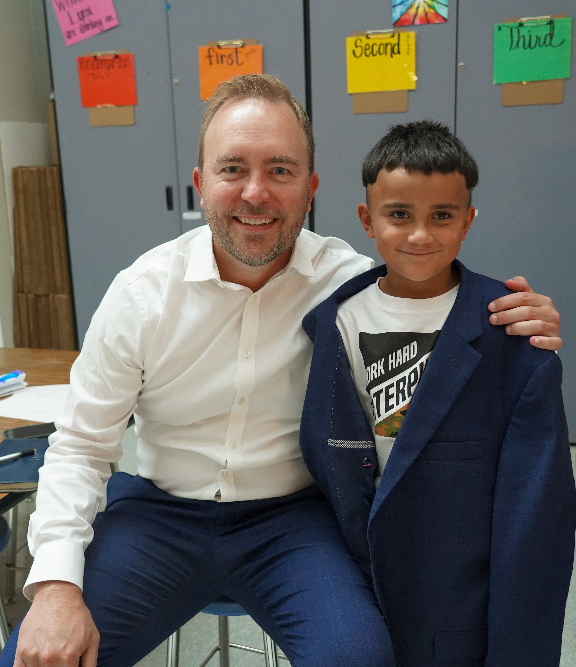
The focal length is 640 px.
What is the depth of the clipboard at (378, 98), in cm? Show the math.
Opposite edges: (363, 31), (363, 114)
Actual size ≈ 34.3 cm
Size in the image = 114 − 31 = 83 px
Depth = focal length × actual size ÷ size in the image = 640 × 34.3 ÷ 83 = 264.5 cm
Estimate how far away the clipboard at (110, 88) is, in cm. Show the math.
Opposite edges: (107, 52), (107, 126)
Actual size ≈ 35.0 cm
Size in the image = 126 − 52 = 74 px
Depth = focal length × actual size ÷ size in the image = 640 × 35.0 ÷ 74 = 302.7 cm
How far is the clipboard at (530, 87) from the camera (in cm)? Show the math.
Opposite edges: (551, 15), (551, 104)
Actual size ≈ 34.9 cm
Size in the image = 104 − 15 = 89 px
Depth = focal length × actual size ÷ size in the image = 640 × 34.9 ÷ 89 = 251.0 cm
